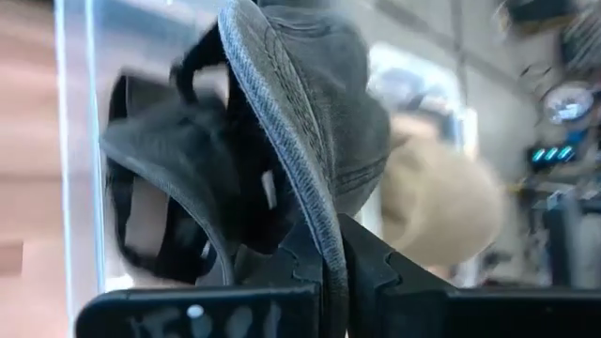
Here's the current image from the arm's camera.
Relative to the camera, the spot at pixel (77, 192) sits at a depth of twenty-six centimetres.
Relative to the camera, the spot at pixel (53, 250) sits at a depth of twenty-four centimetres.
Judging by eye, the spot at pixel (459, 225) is thirty-four centimetres from the camera.
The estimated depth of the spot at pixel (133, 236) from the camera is twenty-eight centimetres.
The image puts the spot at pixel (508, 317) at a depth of four centimetres.
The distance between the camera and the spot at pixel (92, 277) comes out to twenty-six centimetres.
